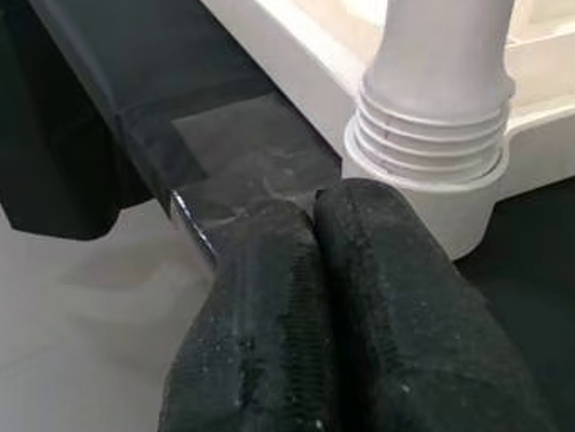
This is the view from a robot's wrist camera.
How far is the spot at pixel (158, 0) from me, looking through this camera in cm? Approximately 41.2 centimetres.
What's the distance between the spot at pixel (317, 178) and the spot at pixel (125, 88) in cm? Looks like 11.7 centimetres.
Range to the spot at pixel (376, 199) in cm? It's roughly 8.8 centimetres from the lens.
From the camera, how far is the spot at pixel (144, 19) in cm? Estimated at 39.3 centimetres.
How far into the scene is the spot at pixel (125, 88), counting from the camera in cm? Approximately 33.6 centimetres.
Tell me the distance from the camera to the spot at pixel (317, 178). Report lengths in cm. Approximately 28.1 centimetres.
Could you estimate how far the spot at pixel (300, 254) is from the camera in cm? Estimated at 8.0 centimetres.
